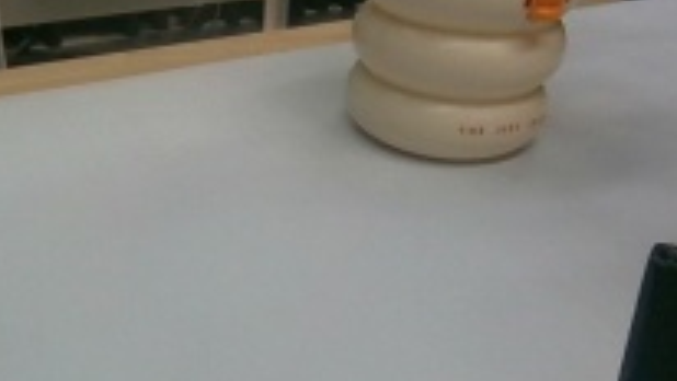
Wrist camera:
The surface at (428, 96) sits 0.355 meters from the camera.
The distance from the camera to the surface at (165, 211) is 0.307 meters.
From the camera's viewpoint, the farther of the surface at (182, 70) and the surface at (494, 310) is the surface at (182, 70).
